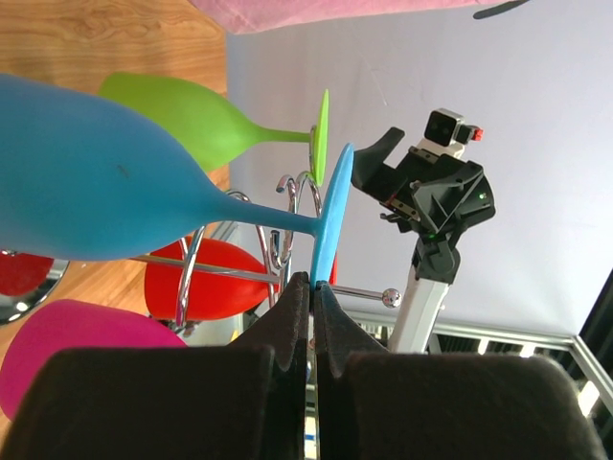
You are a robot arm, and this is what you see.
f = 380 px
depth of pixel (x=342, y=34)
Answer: 74.8 cm
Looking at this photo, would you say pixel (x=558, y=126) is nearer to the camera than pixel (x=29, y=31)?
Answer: no
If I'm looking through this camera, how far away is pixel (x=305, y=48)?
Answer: 76.8 cm
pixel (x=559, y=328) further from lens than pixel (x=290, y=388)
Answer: yes
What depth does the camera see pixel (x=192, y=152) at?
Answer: 28.1 cm
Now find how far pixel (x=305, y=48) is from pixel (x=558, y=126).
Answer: 55.0 cm
